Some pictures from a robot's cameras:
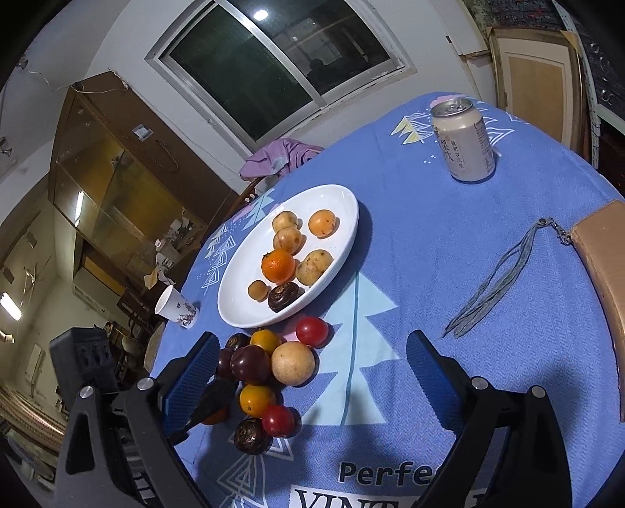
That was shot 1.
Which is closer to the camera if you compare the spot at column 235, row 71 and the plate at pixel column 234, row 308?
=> plate at pixel column 234, row 308
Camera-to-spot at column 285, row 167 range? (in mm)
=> 1092
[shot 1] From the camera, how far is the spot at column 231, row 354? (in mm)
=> 256
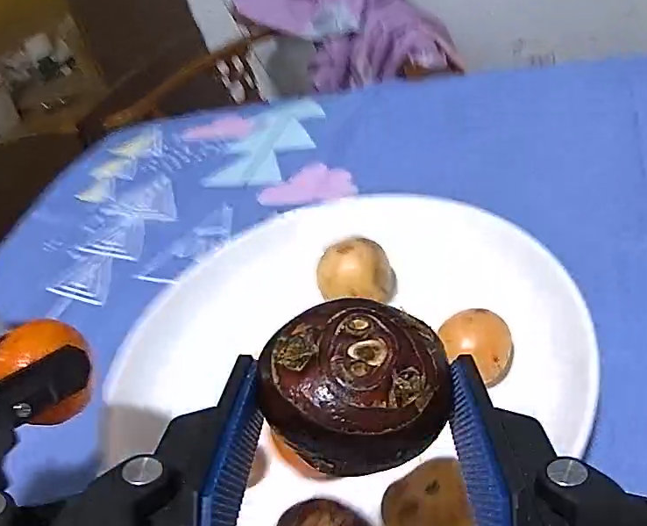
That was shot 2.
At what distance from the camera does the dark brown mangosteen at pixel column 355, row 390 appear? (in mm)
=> 118
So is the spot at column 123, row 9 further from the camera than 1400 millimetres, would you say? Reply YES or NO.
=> NO
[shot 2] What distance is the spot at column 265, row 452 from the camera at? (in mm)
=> 265
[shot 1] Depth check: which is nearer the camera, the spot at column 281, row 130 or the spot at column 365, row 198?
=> spot at column 365, row 198
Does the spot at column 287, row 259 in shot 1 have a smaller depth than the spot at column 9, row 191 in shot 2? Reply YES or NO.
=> YES
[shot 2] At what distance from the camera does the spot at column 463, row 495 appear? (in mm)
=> 186
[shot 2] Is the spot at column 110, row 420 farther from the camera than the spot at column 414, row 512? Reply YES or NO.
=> YES
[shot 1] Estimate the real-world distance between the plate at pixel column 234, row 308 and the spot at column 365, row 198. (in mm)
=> 255
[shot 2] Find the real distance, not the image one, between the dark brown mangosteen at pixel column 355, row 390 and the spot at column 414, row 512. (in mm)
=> 99
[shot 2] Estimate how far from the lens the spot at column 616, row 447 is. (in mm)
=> 215
